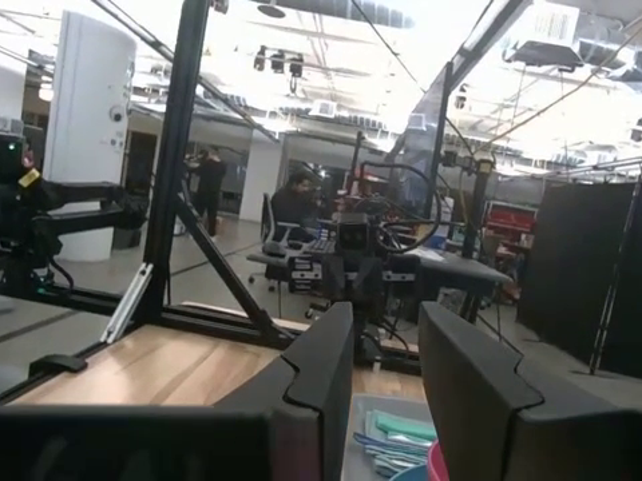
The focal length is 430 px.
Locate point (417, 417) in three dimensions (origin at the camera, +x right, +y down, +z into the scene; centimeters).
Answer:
(13.5, 24.6, 59.5)

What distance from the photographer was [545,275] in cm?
441.5

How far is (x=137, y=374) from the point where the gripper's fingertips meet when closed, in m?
0.586

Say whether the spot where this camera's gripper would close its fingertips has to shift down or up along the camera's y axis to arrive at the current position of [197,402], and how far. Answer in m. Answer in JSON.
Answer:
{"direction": "down", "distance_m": 0.186}

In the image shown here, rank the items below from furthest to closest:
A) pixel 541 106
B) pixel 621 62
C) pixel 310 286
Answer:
pixel 541 106, pixel 621 62, pixel 310 286

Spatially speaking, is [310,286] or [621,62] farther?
[621,62]

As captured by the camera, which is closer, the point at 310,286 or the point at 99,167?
the point at 310,286

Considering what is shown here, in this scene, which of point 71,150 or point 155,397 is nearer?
point 155,397

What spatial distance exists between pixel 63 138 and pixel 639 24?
16.016 feet

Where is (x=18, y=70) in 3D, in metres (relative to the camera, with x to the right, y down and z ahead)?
(-2.691, -1.518, 4.005)

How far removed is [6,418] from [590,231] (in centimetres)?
454.5

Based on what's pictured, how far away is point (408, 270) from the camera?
1.990ft

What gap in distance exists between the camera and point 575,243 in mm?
3993

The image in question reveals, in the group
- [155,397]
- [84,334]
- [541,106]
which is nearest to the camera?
[155,397]

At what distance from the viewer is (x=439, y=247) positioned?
172.7 cm

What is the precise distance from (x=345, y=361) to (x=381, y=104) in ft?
16.358

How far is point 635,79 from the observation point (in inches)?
158.40

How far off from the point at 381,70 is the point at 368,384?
4551 mm

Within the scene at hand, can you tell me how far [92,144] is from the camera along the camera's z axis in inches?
144.54

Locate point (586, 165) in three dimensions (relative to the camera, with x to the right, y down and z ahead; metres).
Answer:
(2.899, -0.825, 4.582)

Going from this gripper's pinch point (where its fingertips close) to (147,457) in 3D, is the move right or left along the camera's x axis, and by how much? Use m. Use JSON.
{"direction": "left", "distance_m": 0.031}

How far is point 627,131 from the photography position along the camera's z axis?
14.571ft

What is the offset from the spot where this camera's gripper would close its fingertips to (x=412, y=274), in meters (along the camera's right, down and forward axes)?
(0.113, 0.029, 0.499)

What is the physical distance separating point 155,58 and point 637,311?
5120 millimetres

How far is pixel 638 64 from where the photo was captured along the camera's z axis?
3.973m

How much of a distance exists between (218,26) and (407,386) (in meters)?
5.079

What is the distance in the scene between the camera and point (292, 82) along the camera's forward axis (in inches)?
190.97
